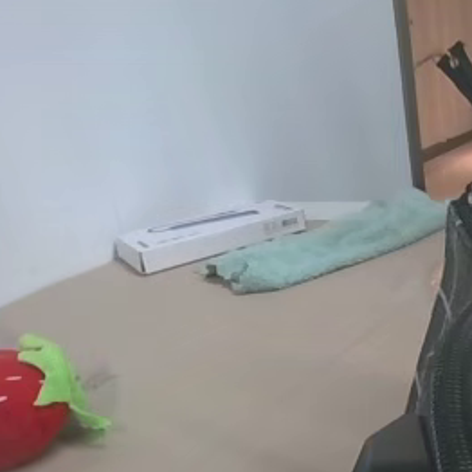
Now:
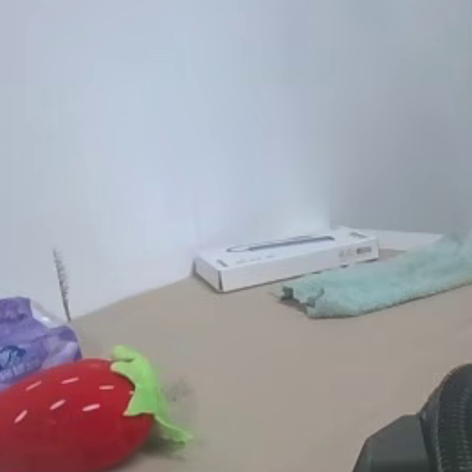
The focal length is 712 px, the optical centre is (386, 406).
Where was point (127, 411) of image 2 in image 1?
[37, 401]
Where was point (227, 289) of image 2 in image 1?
[150, 270]
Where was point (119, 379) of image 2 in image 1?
[27, 368]
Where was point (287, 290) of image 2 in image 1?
[211, 268]
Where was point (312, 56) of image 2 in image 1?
[223, 24]
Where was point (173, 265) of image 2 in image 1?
[94, 250]
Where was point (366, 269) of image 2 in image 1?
[292, 241]
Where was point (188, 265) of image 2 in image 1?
[109, 249]
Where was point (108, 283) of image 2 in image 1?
[24, 273]
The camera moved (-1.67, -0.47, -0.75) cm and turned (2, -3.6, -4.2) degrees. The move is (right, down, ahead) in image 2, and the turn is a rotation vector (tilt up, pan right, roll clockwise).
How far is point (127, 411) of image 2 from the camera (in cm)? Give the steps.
Match in image 1: (37, 401)
Lens distortion: small
With the camera's turn undone = (37, 401) rotated by (-2, 3.6, 4.2) degrees = (91, 402)
Shift in x = 91 − 127 = -36 px
Pixels from centre = 91 − 386 = -295 px
Depth = (focal length × move right − pixels from centre × move ahead) / shift = (712 × (-1.67) − (-295) × (-0.75)) / (-36) = (-1189.04 − 221.25) / (-36) = -1410.29 / (-36) = 39.2 cm
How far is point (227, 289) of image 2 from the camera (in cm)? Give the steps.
Match in image 1: (150, 270)
Lens distortion: small
With the camera's turn undone = (150, 270) rotated by (-2, 3.6, 4.2) degrees = (209, 283)
Shift in x = 209 − 227 = -18 px
Pixels from centre = 209 − 386 = -177 px
Depth = (focal length × move right − pixels from centre × move ahead) / shift = (712 × (-1.67) − (-177) × (-0.75)) / (-18) = (-1189.04 − 132.75) / (-18) = -1321.79 / (-18) = 73.4 cm
